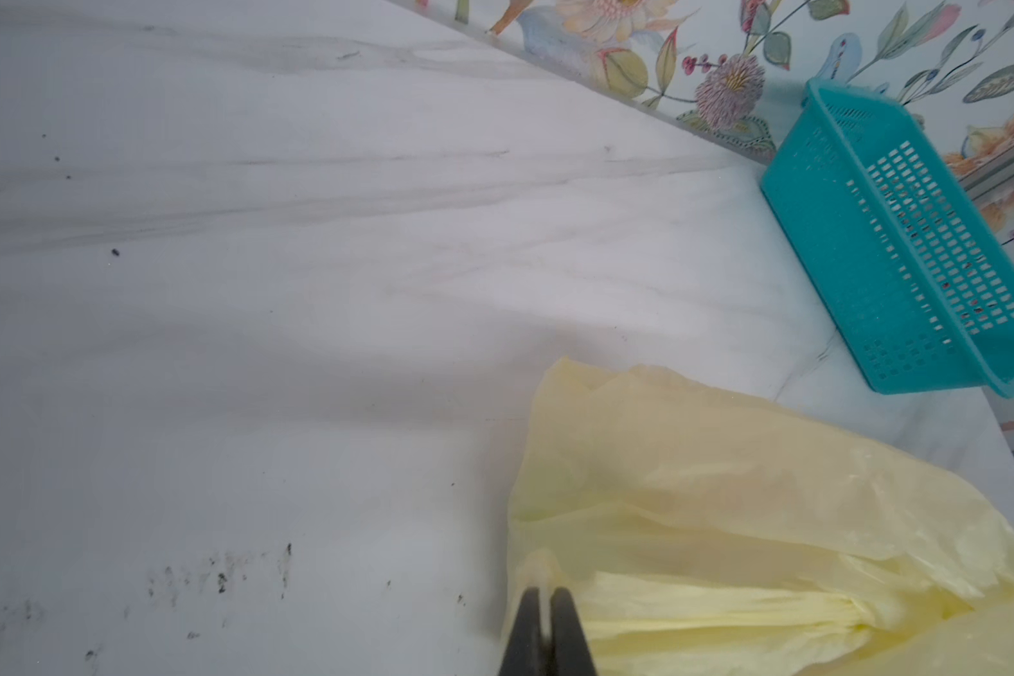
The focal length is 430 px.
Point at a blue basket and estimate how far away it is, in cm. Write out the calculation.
Location: (939, 315)
Opposite edges: (801, 115), (981, 384)
Span in the image = sqrt((981 - 801)^2 + (384 - 115)^2) = 324 px
Actual span: about 29.9 cm
Distance from the camera = focal length * actual span / span in the image = 430 * 29.9 / 324 = 39.7 cm
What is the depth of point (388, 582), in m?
0.21
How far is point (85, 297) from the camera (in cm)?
20.4
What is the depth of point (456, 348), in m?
0.28
